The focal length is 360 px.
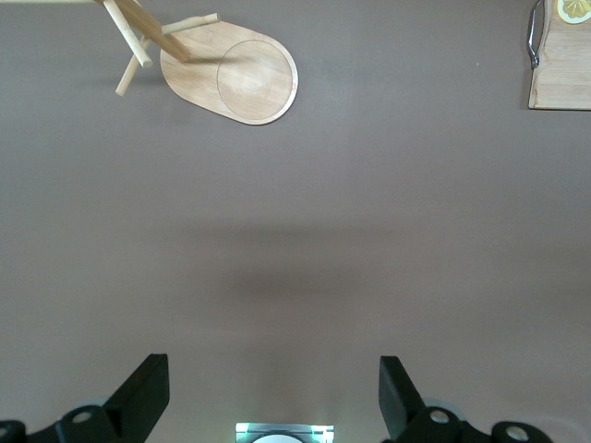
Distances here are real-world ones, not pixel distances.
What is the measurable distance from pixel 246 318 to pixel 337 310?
0.169 meters

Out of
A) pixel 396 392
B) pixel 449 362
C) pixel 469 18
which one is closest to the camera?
pixel 396 392

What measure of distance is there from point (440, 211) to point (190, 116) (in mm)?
448

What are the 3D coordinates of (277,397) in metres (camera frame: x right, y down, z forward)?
(-0.041, 0.336, 0.696)

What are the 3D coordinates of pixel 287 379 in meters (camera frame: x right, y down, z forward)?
(-0.021, 0.298, 0.687)

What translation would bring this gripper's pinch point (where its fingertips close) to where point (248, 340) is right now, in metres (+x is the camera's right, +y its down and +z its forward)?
(-0.082, 0.152, 0.503)

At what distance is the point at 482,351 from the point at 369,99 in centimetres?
51.1

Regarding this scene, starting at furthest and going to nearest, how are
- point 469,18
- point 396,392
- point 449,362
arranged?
point 449,362
point 469,18
point 396,392

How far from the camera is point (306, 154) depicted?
592 mm

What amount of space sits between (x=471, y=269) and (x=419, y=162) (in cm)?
21.8

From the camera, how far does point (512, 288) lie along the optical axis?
2.122ft

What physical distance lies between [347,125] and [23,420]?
33.11 inches

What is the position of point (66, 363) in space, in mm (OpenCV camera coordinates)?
(-444, 263, 677)

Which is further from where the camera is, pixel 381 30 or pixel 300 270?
pixel 300 270

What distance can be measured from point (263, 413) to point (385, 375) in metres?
0.655

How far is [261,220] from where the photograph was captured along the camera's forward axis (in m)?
0.616

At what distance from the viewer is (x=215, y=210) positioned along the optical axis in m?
0.613

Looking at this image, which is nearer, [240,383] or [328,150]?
[328,150]

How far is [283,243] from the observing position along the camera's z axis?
0.626m

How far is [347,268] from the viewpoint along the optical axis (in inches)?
25.05

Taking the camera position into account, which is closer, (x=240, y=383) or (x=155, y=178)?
(x=155, y=178)

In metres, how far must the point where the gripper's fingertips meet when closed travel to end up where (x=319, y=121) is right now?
0.478

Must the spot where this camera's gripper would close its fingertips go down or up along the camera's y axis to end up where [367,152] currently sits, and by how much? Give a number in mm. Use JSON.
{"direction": "up", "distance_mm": 183}

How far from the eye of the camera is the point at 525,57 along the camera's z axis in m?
0.559

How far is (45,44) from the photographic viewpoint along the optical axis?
553 millimetres

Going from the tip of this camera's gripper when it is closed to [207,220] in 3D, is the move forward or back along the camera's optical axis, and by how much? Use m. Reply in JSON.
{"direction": "forward", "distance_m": 0.452}

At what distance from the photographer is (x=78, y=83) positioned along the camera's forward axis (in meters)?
0.566
